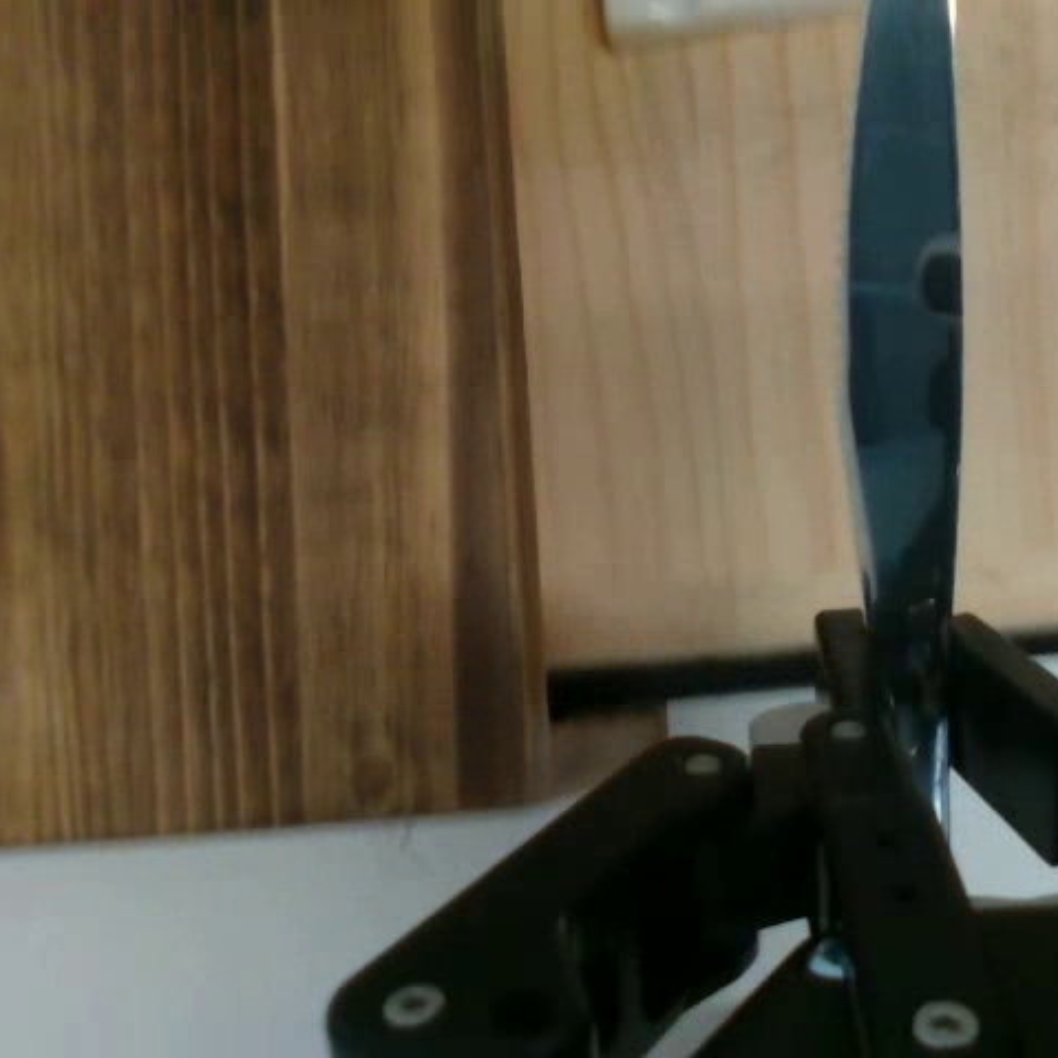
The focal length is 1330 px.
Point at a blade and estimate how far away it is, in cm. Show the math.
Pixel: (904, 224)
Endpoints: (849, 409), (959, 409)
Size in pixels = 959 − 849 = 110 px
Actual size ≈ 1.4 cm
Distance = focal length × actual size / size in pixels = 1330 × 1.4 / 110 = 16.9 cm
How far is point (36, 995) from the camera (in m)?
0.44
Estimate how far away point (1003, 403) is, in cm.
38.5
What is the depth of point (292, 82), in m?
0.30
